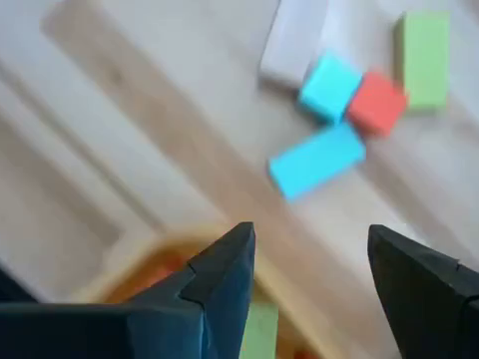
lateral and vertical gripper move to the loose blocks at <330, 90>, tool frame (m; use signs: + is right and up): 0.018, 0.040
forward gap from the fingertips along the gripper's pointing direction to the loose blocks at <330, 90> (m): 0.103
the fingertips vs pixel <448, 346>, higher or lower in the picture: higher
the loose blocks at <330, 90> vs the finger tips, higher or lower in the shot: higher
